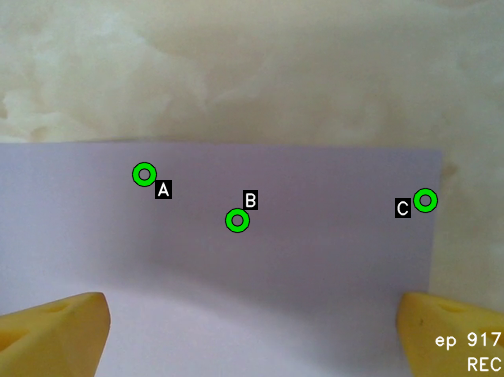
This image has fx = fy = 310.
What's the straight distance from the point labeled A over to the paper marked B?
1.4 in
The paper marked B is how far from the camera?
4.0 in
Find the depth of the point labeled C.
3.5 in
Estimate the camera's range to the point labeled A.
4.2 in
